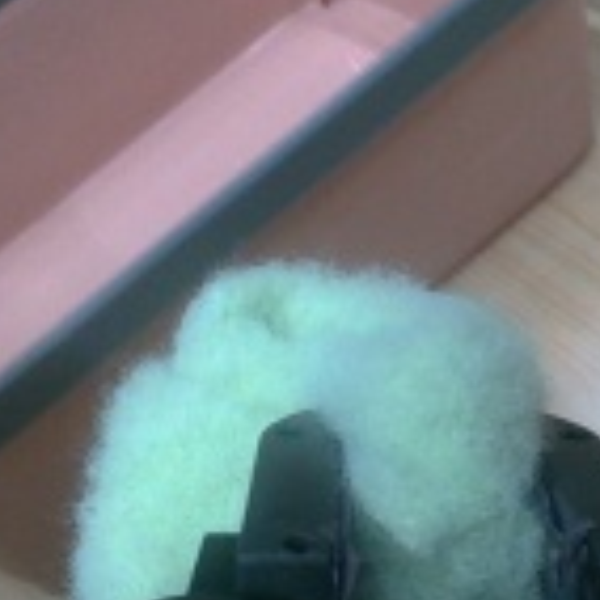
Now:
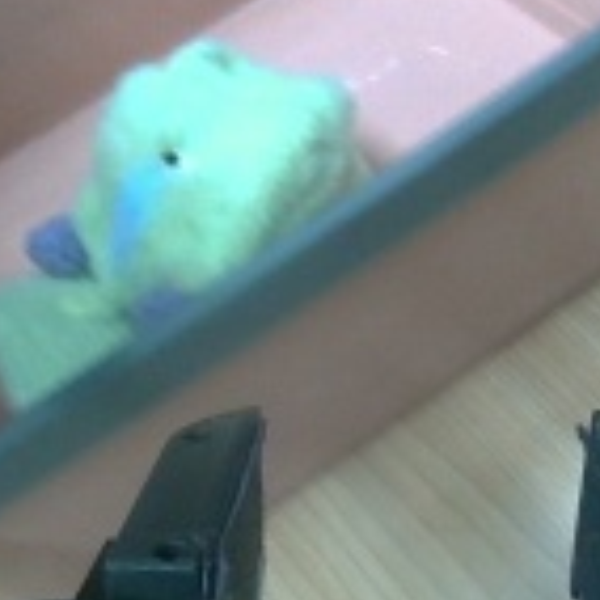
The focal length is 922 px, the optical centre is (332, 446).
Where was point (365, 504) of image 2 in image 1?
hidden
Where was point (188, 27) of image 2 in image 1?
[142, 121]
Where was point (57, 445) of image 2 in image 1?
[20, 407]
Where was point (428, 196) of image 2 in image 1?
[272, 197]
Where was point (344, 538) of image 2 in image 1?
hidden
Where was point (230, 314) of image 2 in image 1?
[135, 298]
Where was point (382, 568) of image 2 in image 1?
hidden
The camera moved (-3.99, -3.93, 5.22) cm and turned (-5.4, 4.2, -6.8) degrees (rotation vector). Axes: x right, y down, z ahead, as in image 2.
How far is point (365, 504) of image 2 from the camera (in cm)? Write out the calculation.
Same point in image 1: hidden, so can't triangulate
Depth by eye ≈ 23.2 cm
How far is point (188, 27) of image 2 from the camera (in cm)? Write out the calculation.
Same point in image 1: (142, 121)
Lens distortion: small
With the camera's turn undone = (142, 121) rotated by (5.4, -4.2, 6.8) degrees = (109, -13)
Disparity in x = 109 - 188 = -79 px
Pixels from centre = 109 - 332 = -223 px
Depth = (focal length * move right - pixels from centre * move ahead) / disparity = (922 * (-3.99) - (-223) * 5.22) / (-79) = (-3678.78 - (-1164.06)) / (-79) = -2514.72 / (-79) = 31.8 cm
